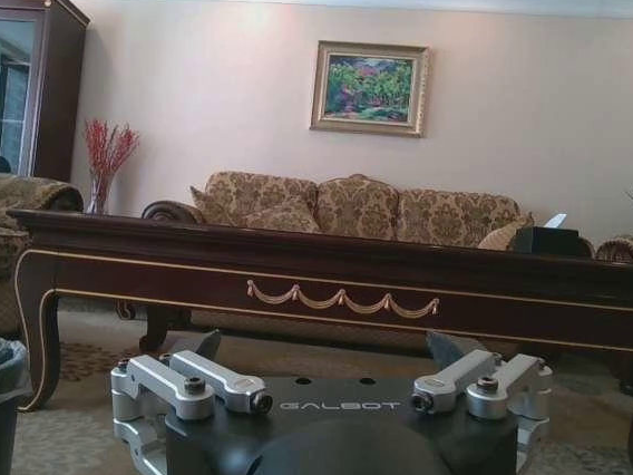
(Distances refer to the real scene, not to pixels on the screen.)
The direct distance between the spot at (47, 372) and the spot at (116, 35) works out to 119.7 inches.
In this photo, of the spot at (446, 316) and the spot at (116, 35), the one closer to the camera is the spot at (446, 316).
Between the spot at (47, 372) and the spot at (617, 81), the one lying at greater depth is the spot at (617, 81).
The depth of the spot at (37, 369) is 42.4 inches.
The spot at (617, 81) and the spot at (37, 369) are 147.2 inches apart.
